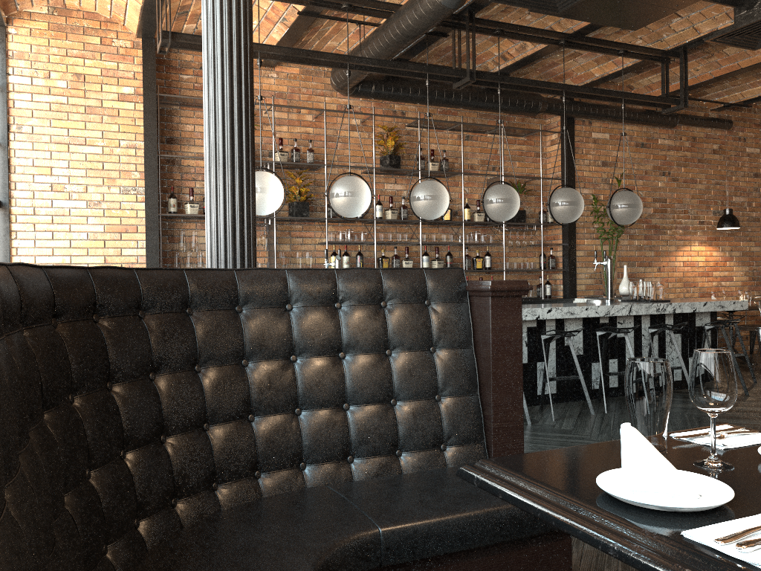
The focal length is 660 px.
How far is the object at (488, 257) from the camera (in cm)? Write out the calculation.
Edges: (488, 247), (488, 270)
Physical size ≈ 28.0 cm
Apparent size = 270 − 247 = 23 px
Distance = focal length × physical size / apparent size = 660 × 28.0 / 23 = 803.5 cm
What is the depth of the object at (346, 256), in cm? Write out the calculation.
Edges: (346, 245), (345, 268)
Physical size ≈ 26.2 cm
Apparent size = √((346 − 345)² + (268 − 245)²) = 23 px
Distance = focal length × physical size / apparent size = 660 × 26.2 / 23 = 751.8 cm
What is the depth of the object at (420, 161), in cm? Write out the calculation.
Edges: (418, 148), (420, 175)
Physical size ≈ 31.6 cm
Apparent size = √((420 − 418)² + (175 − 148)²) = 27 px
Distance = focal length × physical size / apparent size = 660 × 31.6 / 27 = 772.4 cm
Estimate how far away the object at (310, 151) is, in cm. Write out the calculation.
Edges: (310, 139), (310, 164)
Physical size ≈ 26.7 cm
Apparent size = 164 − 139 = 25 px
Distance = focal length × physical size / apparent size = 660 × 26.7 / 25 = 704.9 cm
